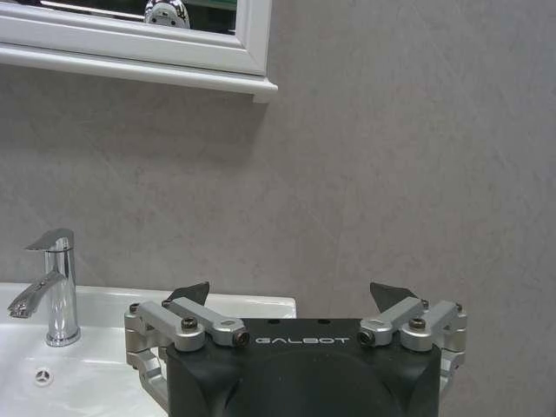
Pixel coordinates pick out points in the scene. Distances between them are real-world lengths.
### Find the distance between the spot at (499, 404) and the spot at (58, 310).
Approx. 0.966 meters

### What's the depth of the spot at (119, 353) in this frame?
Approx. 0.563 meters

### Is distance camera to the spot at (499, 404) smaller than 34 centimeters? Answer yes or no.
No

